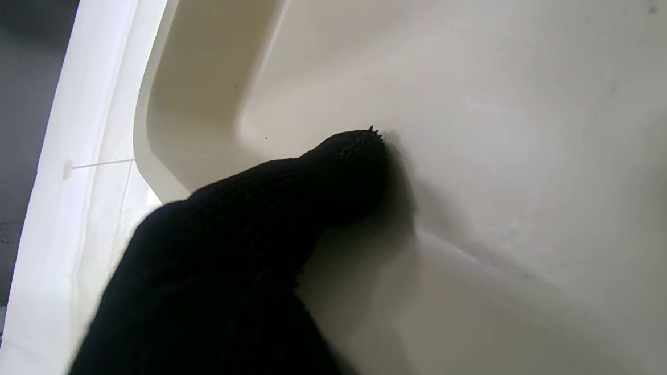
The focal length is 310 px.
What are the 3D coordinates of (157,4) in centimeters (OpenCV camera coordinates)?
(-30.8, -32.1, 54.7)

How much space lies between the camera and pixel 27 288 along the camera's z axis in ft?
1.747

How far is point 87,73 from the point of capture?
603 mm

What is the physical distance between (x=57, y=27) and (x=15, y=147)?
780 millimetres

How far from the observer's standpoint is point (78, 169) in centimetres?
53.5

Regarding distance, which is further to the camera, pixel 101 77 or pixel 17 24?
pixel 17 24

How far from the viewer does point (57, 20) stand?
1.888 m

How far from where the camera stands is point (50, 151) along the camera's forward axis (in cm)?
59.5

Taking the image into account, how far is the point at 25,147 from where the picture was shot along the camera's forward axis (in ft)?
6.292

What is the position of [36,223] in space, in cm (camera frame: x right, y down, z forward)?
(-53.9, 6.5, 56.2)

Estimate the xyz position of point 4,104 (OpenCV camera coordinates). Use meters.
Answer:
(-1.891, -0.474, 1.776)

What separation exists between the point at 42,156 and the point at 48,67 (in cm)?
187.8

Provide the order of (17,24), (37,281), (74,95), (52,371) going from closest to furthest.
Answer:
(52,371)
(37,281)
(74,95)
(17,24)

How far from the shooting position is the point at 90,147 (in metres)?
0.534

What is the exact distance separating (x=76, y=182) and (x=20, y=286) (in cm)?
21.8

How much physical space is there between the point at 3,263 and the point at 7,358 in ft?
7.191

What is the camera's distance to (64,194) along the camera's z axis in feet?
1.760

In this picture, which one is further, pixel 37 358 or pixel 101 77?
pixel 101 77

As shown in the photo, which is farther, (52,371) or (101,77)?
(101,77)

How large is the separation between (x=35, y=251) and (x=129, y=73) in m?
0.356

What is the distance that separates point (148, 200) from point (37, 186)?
342mm

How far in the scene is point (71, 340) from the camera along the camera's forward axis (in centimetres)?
45.2

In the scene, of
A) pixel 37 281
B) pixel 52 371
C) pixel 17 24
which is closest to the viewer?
pixel 52 371
